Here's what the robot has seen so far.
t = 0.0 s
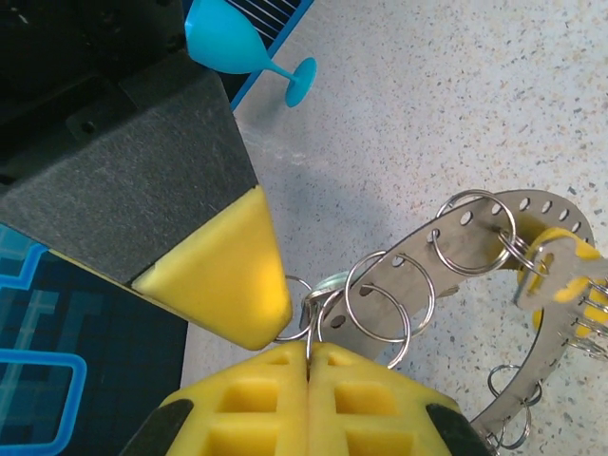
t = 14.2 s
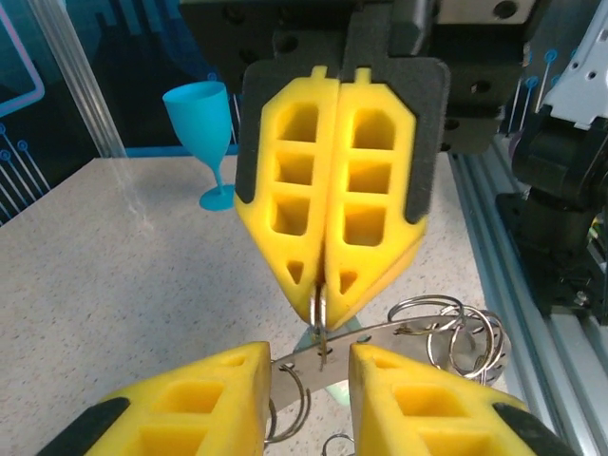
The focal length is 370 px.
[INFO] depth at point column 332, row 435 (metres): 0.28
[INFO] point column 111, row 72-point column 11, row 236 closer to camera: point column 11, row 236
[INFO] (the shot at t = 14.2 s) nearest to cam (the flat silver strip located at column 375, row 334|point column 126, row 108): flat silver strip located at column 375, row 334
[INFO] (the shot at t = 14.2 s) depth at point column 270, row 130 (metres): 0.10
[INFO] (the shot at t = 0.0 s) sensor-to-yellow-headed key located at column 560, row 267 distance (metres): 0.12
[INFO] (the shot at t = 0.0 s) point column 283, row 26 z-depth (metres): 0.68
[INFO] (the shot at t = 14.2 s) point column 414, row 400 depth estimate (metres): 0.07
